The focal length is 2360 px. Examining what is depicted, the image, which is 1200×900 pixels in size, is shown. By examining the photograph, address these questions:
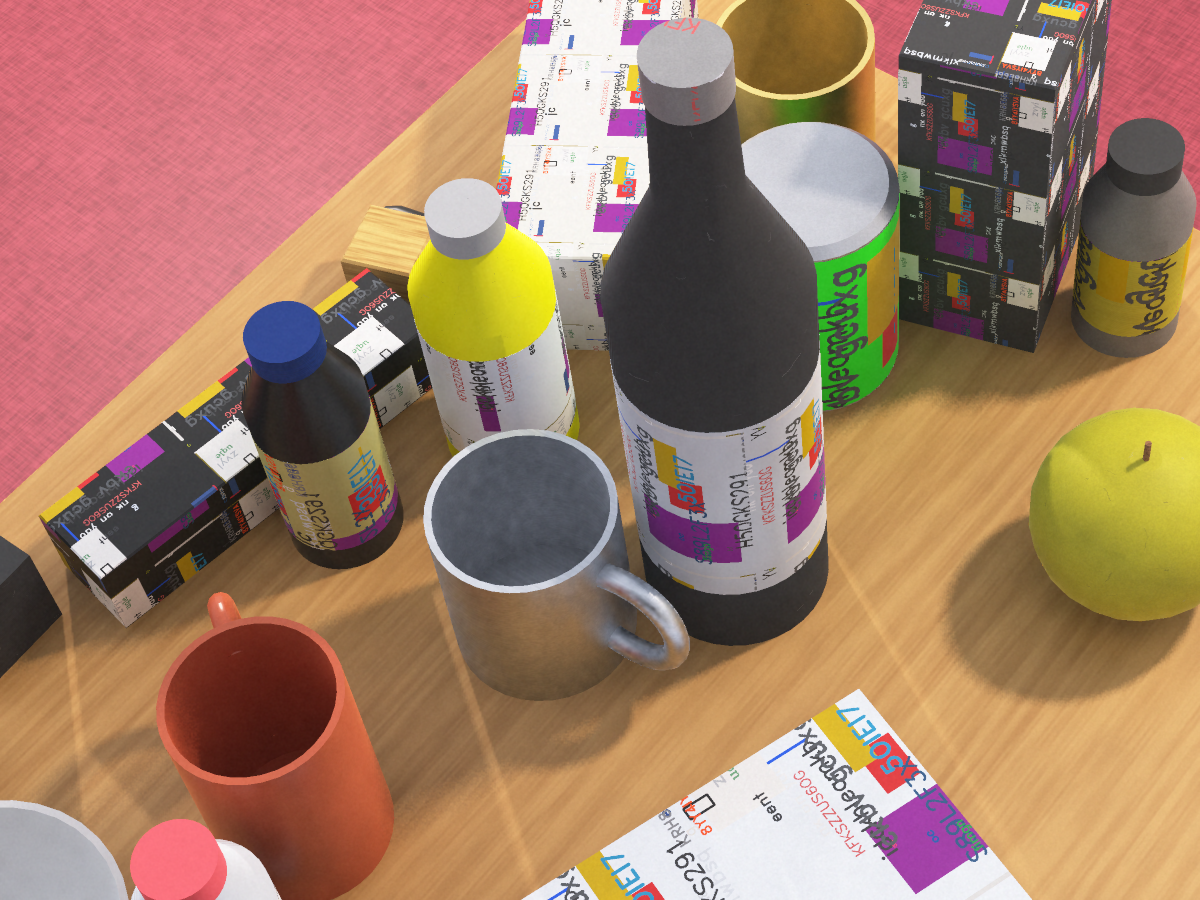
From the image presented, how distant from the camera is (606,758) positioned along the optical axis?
3.062ft

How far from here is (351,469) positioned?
0.945 meters

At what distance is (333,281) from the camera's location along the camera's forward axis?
1.087 metres

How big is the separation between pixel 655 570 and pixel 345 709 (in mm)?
154

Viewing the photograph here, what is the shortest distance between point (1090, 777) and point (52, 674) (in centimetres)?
42.3

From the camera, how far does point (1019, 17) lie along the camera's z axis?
2.989 feet

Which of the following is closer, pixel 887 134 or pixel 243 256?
pixel 887 134

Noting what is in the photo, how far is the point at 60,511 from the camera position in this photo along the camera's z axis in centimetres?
97.9

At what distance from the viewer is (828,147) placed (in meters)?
0.957

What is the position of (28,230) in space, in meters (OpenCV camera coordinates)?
(-0.490, -0.188, 2.026)

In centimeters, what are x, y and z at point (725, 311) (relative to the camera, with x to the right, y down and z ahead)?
(4.2, -4.6, 79.3)

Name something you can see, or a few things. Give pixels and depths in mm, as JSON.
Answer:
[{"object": "mug", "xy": [261, 725], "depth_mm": 921}]

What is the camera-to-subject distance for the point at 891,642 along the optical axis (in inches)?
37.40

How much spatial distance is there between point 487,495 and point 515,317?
0.074 m

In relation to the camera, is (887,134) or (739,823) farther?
(887,134)

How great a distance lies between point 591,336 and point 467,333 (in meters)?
0.122

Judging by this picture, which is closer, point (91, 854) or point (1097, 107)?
point (91, 854)

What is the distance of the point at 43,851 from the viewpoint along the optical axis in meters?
0.915
